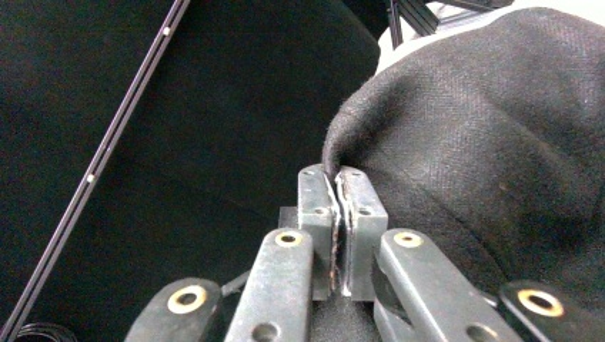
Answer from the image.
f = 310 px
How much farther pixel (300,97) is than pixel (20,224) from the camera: 0.402 meters.
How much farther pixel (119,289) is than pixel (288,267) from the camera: 1.088 meters.
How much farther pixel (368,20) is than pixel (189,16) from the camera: 0.548 meters.
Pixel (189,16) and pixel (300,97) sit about 0.526 meters from each other.
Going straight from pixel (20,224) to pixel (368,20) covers 1.692 meters.
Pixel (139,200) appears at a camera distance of 1.121 meters.
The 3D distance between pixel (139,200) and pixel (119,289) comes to 0.355 meters.
